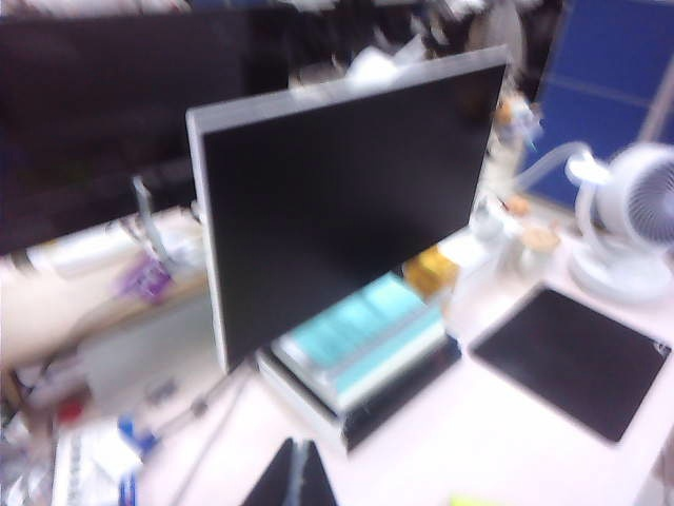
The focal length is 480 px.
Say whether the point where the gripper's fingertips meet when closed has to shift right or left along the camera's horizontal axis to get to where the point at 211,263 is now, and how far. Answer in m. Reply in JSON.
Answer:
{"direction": "left", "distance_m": 0.125}

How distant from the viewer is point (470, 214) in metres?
0.849

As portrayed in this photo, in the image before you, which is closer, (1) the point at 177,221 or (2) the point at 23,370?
(2) the point at 23,370

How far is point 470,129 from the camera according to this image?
27.29 inches

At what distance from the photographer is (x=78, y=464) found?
627 millimetres

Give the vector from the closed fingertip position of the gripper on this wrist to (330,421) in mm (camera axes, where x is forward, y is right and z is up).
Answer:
(591, -13, -201)

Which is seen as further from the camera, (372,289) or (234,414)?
(372,289)

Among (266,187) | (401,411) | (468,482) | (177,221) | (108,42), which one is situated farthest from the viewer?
(177,221)

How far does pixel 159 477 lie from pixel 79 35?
1.872 feet

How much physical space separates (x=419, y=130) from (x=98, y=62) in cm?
40.9

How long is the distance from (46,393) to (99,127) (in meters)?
0.380

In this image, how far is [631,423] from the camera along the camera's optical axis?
0.774 metres

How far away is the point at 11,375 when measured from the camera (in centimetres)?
63.7

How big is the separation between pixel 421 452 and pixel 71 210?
606 mm

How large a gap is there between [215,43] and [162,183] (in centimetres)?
22.3

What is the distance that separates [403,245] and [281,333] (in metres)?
0.238

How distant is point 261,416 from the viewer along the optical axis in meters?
0.739

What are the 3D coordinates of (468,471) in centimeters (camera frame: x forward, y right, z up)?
(68.8, 17.5, -31.1)

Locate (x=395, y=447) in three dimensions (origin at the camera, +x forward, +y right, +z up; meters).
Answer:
(0.712, 0.073, -0.286)

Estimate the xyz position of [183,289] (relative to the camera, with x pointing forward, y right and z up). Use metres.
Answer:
(0.739, -0.250, -0.054)

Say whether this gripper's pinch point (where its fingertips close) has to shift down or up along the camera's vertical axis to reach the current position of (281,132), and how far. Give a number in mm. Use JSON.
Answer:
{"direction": "up", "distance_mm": 152}

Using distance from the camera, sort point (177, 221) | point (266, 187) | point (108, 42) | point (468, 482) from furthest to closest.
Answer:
point (177, 221) > point (468, 482) > point (108, 42) > point (266, 187)

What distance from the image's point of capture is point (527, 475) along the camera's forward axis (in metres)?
0.688

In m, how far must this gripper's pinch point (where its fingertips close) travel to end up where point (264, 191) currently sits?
0.396

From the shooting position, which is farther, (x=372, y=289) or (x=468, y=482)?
(x=372, y=289)

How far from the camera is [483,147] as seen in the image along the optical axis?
2.461 ft

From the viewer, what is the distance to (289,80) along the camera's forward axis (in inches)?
32.20
